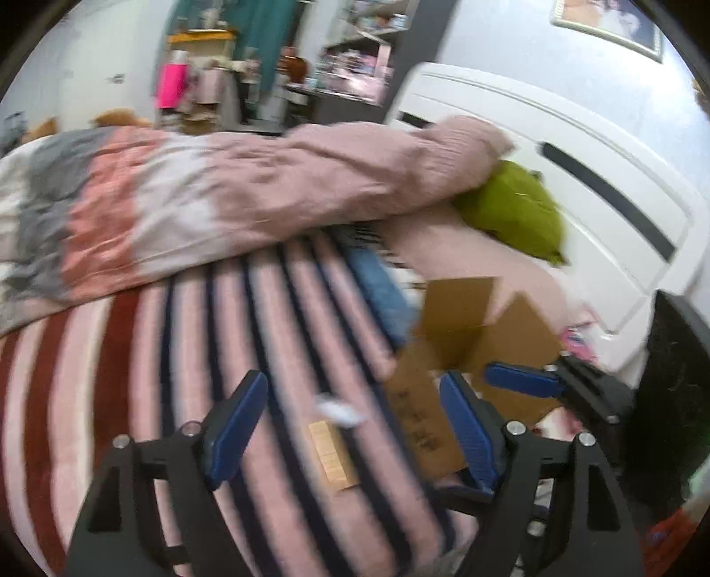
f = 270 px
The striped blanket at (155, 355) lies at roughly 297 millimeters from the camera.
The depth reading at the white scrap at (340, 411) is 309 millimeters.
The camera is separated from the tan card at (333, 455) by 280 millimeters.
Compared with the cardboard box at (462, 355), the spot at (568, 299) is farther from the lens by 104 millimeters.
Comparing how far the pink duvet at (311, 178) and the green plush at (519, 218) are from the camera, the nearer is the pink duvet.
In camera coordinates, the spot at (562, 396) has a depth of 141 millimeters.
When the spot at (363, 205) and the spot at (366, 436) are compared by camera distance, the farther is the spot at (363, 205).
